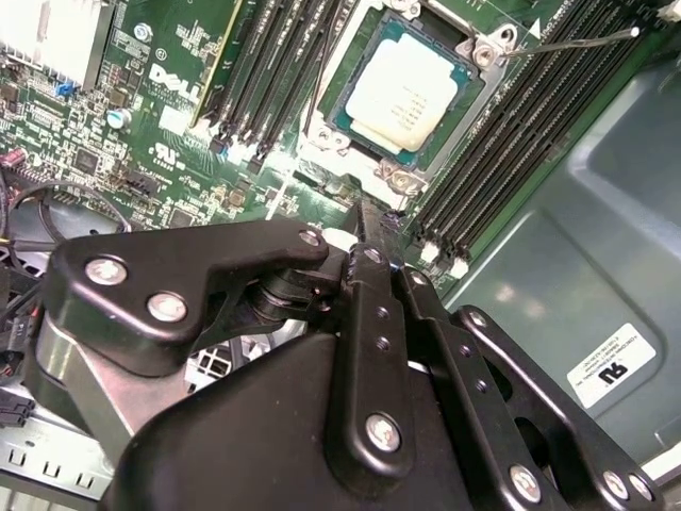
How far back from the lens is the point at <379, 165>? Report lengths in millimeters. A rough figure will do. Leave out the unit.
220

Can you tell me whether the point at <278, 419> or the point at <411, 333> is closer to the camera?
point at <278, 419>

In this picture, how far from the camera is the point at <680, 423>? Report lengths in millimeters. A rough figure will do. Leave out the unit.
117

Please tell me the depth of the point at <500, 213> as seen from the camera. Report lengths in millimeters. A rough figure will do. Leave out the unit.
234

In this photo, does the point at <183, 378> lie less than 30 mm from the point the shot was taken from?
no

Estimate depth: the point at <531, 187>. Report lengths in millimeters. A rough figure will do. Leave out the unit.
225

